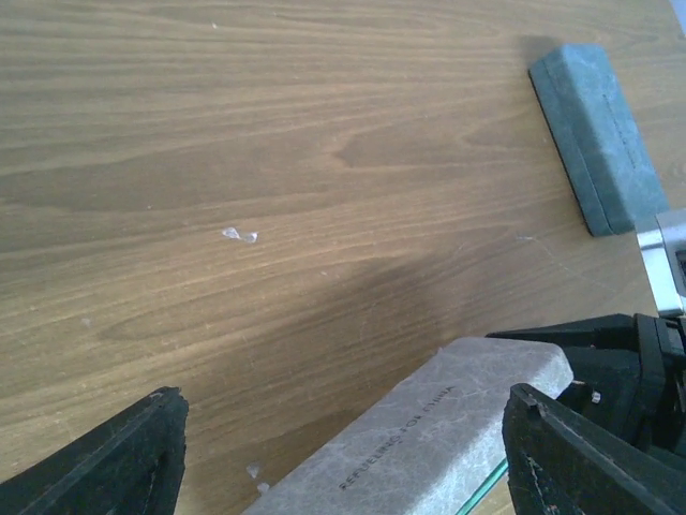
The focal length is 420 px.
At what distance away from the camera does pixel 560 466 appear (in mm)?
72

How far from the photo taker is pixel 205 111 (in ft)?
0.730

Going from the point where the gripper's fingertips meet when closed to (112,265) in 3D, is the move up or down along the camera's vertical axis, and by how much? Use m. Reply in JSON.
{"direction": "up", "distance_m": 0.033}

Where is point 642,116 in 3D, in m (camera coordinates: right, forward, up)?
(0.316, 0.437, 0.153)

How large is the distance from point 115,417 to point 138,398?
119 millimetres

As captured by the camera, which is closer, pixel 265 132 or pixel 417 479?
pixel 417 479

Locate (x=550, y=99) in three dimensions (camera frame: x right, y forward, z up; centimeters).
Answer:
(17.5, 35.0, 13.7)

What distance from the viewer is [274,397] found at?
0.676ft

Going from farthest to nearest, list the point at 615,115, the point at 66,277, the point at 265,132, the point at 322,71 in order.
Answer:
1. the point at 615,115
2. the point at 322,71
3. the point at 265,132
4. the point at 66,277

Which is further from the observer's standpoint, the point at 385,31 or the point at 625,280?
the point at 625,280

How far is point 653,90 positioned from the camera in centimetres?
46.1

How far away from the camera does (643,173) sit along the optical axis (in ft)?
1.129

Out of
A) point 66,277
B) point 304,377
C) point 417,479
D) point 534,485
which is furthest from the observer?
point 304,377

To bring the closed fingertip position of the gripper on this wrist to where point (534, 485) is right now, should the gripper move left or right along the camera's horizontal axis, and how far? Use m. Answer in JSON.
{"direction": "right", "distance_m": 0.037}

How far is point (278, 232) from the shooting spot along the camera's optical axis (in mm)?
226

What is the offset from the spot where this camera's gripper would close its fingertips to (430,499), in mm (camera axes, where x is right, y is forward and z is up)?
(29, 46, -46)

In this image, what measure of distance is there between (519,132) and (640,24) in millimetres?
303

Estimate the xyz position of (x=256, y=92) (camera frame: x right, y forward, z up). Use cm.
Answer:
(-4.8, 23.9, 9.6)

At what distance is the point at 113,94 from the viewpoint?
0.203 meters

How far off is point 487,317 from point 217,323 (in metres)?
0.175

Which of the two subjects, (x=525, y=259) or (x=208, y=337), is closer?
(x=208, y=337)

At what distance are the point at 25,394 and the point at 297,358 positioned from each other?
11.4cm

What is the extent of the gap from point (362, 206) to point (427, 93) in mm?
110

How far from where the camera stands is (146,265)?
193 millimetres

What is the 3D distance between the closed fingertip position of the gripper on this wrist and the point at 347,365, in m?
0.134

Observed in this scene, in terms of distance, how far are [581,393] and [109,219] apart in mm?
245

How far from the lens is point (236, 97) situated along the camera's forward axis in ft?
0.764
